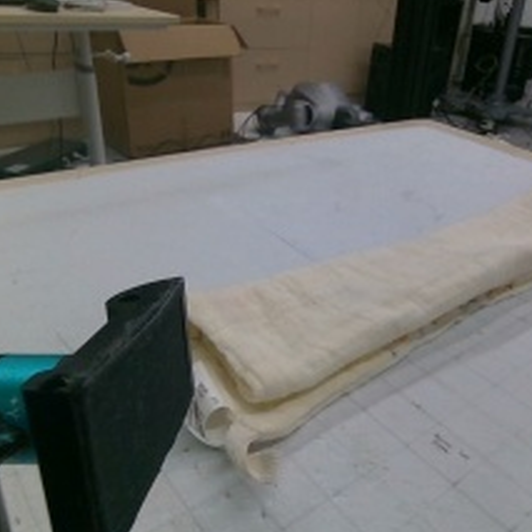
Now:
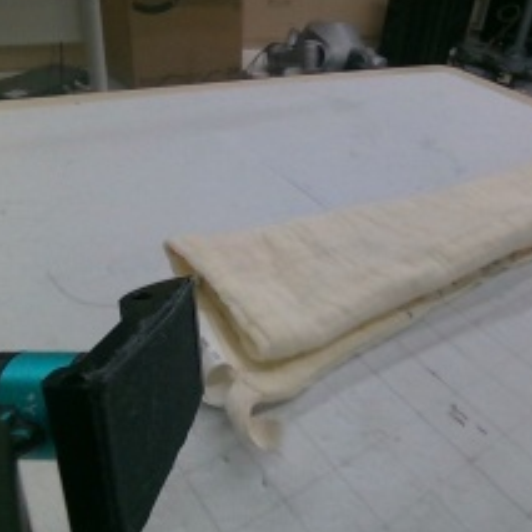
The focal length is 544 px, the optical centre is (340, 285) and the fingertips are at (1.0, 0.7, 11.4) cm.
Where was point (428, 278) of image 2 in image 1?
[408, 319]
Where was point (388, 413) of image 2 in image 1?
[376, 445]
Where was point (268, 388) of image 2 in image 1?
[264, 427]
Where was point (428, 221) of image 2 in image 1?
[407, 266]
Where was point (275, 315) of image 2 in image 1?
[267, 360]
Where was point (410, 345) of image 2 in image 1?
[395, 382]
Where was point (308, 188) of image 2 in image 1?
[296, 243]
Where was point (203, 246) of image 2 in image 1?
[200, 302]
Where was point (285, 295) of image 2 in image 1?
[277, 342]
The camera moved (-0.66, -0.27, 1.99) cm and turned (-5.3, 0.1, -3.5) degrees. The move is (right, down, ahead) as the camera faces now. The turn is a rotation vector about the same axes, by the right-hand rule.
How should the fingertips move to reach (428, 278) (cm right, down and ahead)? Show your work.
Match in image 1: (408, 319)
Lens distortion: small
Corrected for the turn = (408, 319) rotated by (5.3, -0.1, 3.5) degrees = (406, 273)
Disparity in x = 406 - 428 = -22 px
Pixels from centre = 406 - 340 = 66 px
Depth = (focal length · move right - pixels from centre · move ahead) / disparity = (544 · (-0.66) - 66 · 1.99) / (-22) = (-359.04 - 131.34) / (-22) = -490.38 / (-22) = 22.3 cm
Right of the camera = (x - centre x) · depth / focal length = (428 - 340) · 22.3 / 544 = 3.6 cm
Down from the camera = (y - centre y) · depth / focal length = (278 - 285) · 22.3 / 544 = -0.3 cm
Offset = (right, down, depth) - fingertips = (3.6, -0.3, 22.3) - (1.0, 0.7, 11.4) = (2.6, -1.0, 10.9) cm
Between the fingers? no
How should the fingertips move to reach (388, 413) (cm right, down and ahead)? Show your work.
Match in image 1: (376, 445)
Lens distortion: small
Corrected for the turn = (376, 445) rotated by (5.3, -0.1, 3.5) degrees = (366, 393)
Disparity in x = 366 - 388 = -22 px
Pixels from centre = 366 - 340 = 26 px
Depth = (focal length · move right - pixels from centre · move ahead) / disparity = (544 · (-0.66) - 26 · 1.99) / (-22) = (-359.04 - 51.74) / (-22) = -410.78 / (-22) = 18.7 cm
Right of the camera = (x - centre x) · depth / focal length = (388 - 340) · 18.7 / 544 = 1.6 cm
Down from the camera = (y - centre y) · depth / focal length = (413 - 285) · 18.7 / 544 = 4.4 cm
Offset = (right, down, depth) - fingertips = (1.6, 4.4, 18.7) - (1.0, 0.7, 11.4) = (0.6, 3.7, 7.3) cm
Between the fingers? no
